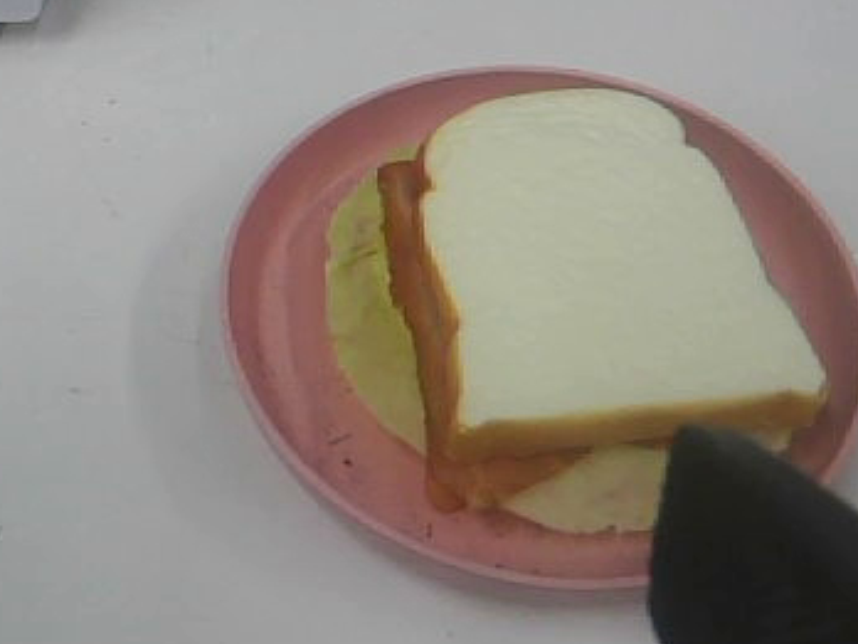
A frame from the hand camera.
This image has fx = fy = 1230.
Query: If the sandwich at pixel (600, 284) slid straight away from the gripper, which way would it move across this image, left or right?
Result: right
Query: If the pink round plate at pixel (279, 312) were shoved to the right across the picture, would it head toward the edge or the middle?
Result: the middle
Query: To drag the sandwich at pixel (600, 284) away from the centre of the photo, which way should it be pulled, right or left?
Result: right
